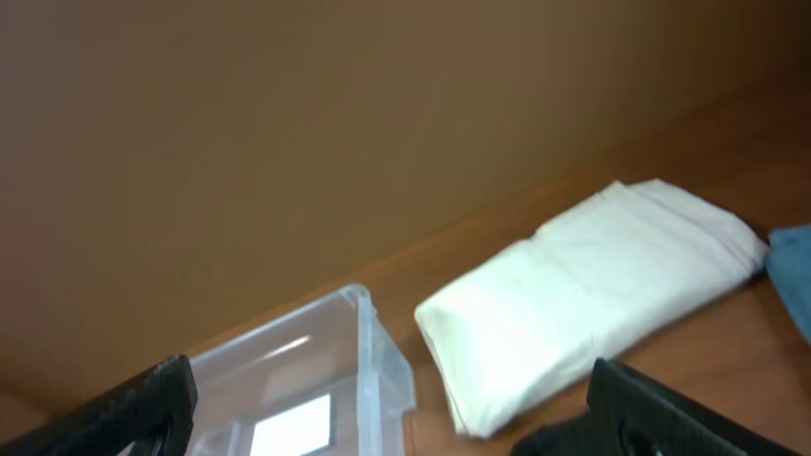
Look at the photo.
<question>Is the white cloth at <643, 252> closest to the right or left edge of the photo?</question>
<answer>right</answer>
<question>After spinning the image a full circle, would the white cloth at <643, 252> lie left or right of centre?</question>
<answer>right</answer>
